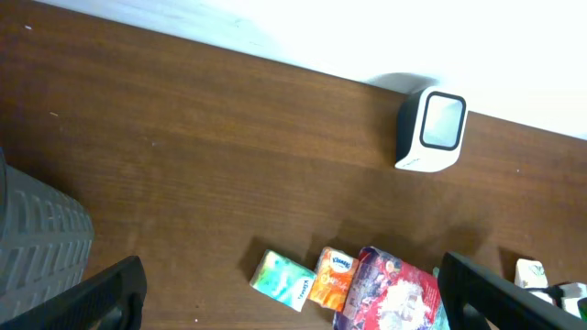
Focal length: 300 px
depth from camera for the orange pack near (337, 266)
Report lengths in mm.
Approx. 422 millimeters.
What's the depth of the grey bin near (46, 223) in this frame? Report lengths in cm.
Approx. 22.4 centimeters.
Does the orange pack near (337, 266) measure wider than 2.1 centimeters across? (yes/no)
Yes.
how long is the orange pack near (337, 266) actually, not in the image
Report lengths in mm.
Approx. 77 millimeters.
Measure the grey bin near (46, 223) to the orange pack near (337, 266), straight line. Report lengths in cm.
Approx. 33.3 centimeters.
